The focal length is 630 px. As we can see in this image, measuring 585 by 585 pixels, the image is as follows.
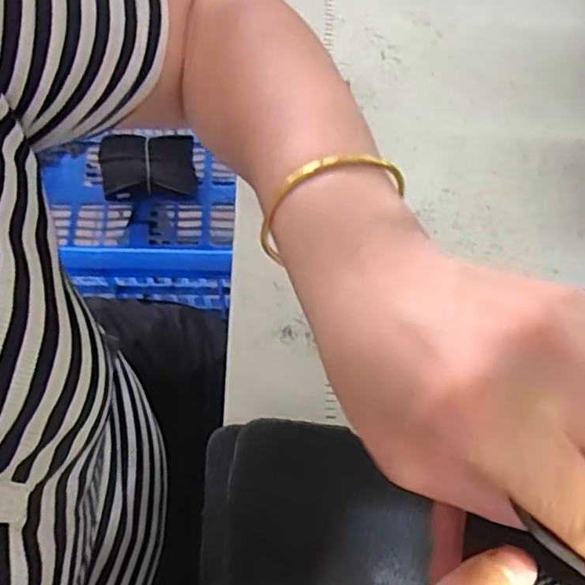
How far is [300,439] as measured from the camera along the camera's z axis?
350mm

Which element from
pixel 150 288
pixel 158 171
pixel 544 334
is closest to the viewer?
pixel 544 334

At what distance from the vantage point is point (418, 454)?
181 millimetres

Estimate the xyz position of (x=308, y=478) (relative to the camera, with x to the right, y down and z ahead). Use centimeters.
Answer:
(0.9, 10.4, 34.0)

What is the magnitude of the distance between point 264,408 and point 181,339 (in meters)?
0.173

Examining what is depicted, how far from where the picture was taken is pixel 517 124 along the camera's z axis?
46.7 cm

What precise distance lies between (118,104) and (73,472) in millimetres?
172

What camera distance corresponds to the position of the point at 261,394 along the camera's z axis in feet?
1.242

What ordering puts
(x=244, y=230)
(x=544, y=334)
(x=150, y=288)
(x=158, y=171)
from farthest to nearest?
1. (x=158, y=171)
2. (x=150, y=288)
3. (x=244, y=230)
4. (x=544, y=334)

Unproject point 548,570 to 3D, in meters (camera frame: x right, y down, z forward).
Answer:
(0.077, 0.084, 0.183)

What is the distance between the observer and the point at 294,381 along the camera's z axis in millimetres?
382

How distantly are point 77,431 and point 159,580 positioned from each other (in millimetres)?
237

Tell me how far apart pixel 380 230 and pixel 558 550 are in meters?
0.110

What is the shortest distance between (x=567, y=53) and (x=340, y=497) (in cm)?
37.7

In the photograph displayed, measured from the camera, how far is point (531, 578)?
0.595 ft

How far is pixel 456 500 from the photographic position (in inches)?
7.37

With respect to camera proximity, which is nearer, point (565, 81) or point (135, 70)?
point (135, 70)

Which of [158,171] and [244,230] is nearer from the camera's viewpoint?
[244,230]

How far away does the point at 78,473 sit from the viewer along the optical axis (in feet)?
0.866

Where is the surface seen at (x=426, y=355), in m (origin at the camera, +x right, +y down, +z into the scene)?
(0.035, 0.017, 0.165)

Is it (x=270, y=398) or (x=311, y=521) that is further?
(x=270, y=398)

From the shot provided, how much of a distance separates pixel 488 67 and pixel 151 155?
0.652 meters

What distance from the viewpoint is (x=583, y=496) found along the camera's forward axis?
0.149 meters
